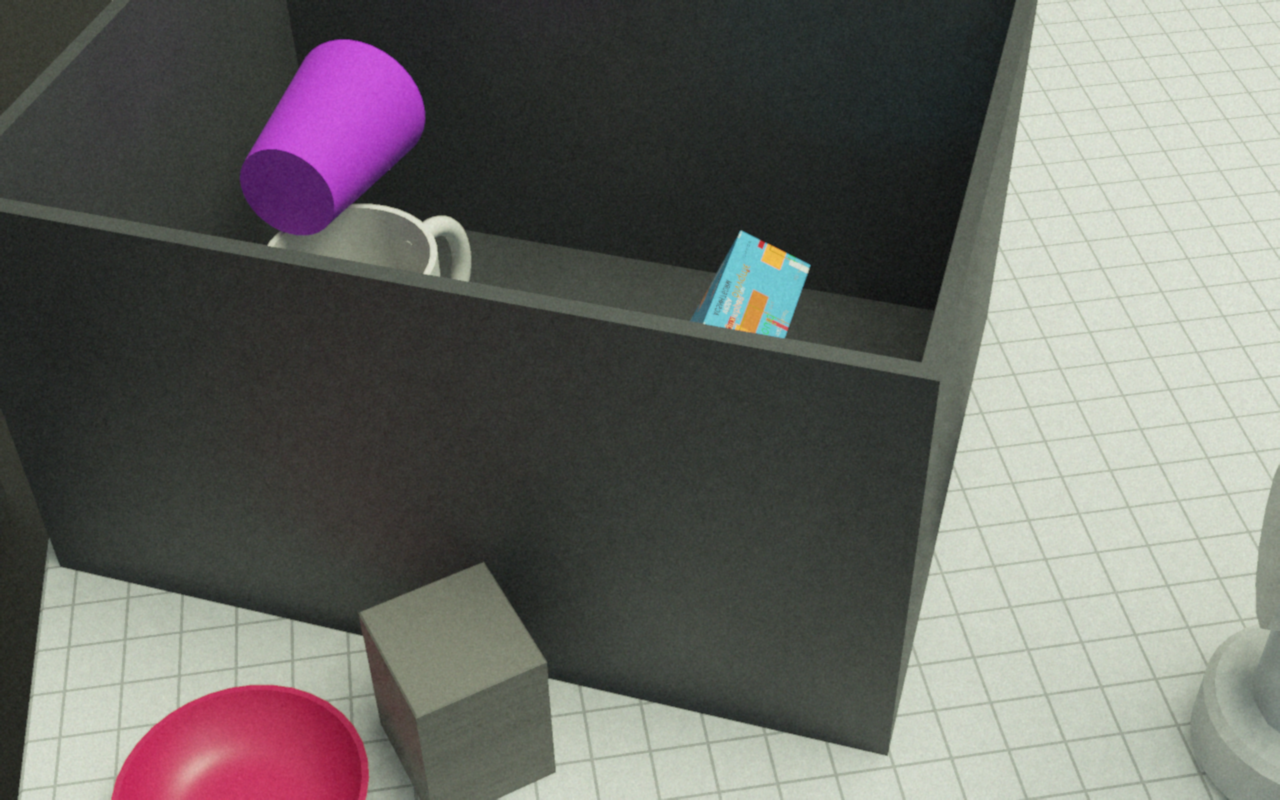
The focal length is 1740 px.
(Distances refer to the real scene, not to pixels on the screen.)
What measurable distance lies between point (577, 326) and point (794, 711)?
0.712ft

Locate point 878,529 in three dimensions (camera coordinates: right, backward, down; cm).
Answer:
(9.0, -65.4, 4.9)

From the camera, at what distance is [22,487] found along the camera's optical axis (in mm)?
1867

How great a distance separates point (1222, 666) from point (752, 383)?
263mm

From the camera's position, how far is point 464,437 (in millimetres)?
686

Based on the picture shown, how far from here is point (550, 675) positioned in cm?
77.8

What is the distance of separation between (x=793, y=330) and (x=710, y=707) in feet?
0.84

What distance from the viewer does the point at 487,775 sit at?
72.0cm

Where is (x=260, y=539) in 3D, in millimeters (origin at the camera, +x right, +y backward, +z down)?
(-168, -771, 62)

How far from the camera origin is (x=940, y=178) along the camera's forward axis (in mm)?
894

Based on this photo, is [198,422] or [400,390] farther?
[198,422]

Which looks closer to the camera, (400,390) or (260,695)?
(400,390)

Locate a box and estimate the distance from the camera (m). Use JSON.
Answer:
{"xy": [460, 689], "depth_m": 0.681}

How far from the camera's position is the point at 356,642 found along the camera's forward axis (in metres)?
0.80

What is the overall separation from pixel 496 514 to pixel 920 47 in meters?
0.32

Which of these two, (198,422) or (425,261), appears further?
(425,261)

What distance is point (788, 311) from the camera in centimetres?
82.6

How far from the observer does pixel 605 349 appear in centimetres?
63.1
